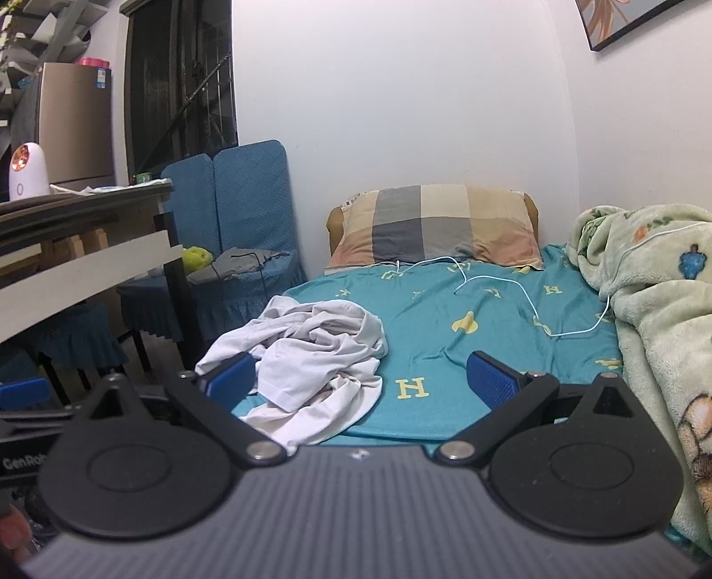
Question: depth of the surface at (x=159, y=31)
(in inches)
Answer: 55.0

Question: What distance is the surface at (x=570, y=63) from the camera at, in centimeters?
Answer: 99.4

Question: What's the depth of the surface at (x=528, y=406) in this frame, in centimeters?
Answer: 7.1

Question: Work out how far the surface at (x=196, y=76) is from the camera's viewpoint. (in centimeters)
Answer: 148.0

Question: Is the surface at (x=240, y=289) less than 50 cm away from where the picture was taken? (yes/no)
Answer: no

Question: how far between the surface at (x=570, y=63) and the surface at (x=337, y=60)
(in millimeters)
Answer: 1034

